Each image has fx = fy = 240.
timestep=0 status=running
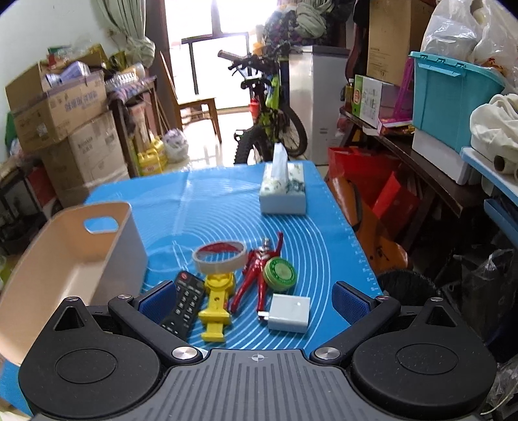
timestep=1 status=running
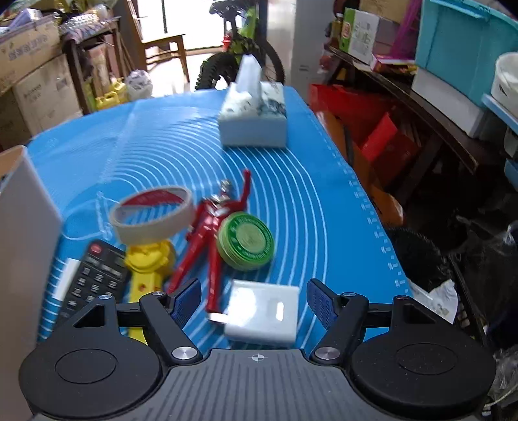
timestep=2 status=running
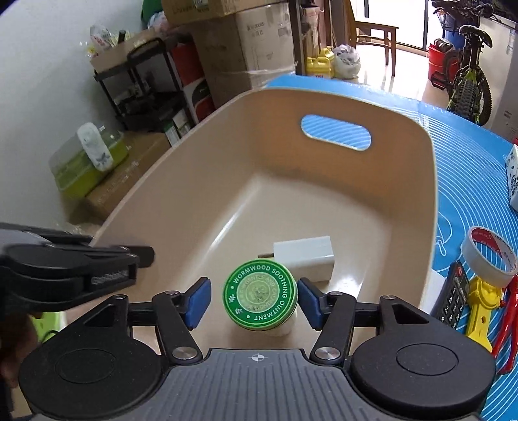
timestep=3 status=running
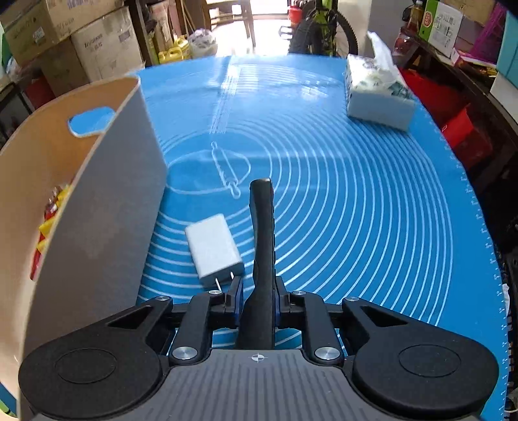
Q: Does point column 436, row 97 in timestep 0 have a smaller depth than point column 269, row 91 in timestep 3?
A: Nope
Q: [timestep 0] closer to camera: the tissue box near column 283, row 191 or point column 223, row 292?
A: Point column 223, row 292
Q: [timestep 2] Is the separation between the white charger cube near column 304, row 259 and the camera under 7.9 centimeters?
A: Nope
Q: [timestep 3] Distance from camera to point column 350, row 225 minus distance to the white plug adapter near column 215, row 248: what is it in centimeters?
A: 3.1 centimeters
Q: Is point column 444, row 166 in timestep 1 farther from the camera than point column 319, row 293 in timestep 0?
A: Yep
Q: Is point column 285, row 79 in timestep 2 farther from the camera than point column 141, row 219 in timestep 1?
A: Yep
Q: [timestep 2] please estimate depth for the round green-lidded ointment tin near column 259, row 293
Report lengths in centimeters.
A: 14.9 centimeters
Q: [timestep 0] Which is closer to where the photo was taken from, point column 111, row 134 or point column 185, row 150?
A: Point column 111, row 134
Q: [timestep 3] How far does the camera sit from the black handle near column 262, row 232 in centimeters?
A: 14.8 centimeters
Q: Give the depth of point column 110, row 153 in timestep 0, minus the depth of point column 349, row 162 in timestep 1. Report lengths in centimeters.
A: 51.8 centimeters
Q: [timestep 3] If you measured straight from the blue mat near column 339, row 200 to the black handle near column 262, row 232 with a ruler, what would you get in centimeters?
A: 10.9 centimeters
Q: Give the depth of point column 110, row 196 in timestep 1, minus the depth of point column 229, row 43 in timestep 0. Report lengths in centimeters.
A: -212.1 centimeters
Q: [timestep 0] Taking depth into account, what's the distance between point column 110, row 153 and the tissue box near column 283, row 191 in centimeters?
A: 106.9 centimeters
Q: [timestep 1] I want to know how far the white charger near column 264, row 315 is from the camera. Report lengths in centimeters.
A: 16.1 centimeters
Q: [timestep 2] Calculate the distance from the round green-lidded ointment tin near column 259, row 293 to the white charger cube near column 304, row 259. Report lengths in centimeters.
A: 6.0 centimeters
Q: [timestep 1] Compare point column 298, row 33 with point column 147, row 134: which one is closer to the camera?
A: Point column 147, row 134
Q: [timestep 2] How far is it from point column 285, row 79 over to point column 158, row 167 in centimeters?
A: 45.5 centimeters
